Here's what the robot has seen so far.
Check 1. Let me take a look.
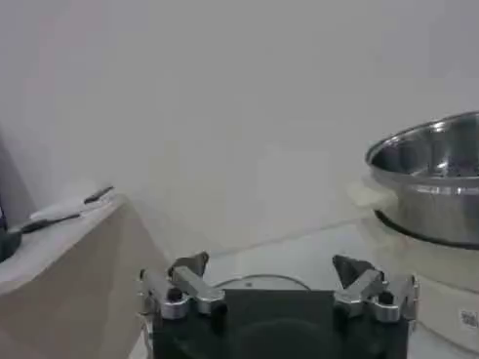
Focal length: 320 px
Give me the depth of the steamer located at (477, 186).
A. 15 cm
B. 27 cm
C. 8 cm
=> B
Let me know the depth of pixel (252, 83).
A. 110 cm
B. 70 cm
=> B
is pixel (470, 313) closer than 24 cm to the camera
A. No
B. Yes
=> A
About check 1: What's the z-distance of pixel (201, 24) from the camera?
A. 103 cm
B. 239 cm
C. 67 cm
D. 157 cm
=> C
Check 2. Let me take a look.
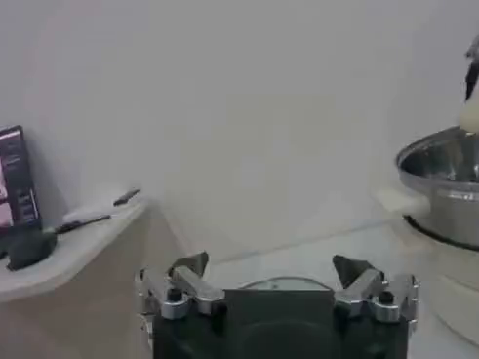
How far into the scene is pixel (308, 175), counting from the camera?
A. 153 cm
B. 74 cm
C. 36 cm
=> B
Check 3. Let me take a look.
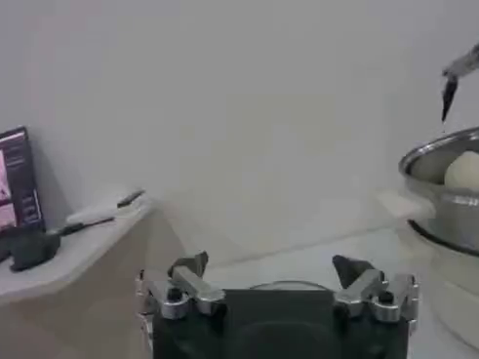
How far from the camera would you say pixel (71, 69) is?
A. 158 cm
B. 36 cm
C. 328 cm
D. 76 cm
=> D
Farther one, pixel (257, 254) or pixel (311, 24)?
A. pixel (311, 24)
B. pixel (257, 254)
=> B
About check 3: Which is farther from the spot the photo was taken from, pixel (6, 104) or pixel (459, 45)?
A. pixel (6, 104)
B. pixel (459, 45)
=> A
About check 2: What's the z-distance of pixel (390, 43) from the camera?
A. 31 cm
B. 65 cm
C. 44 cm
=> B
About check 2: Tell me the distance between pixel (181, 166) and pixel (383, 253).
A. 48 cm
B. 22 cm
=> A
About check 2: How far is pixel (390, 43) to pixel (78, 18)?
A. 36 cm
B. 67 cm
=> B
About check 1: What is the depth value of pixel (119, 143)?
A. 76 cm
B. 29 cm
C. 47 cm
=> A
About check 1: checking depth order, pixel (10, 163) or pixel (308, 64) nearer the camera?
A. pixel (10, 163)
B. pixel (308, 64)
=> B
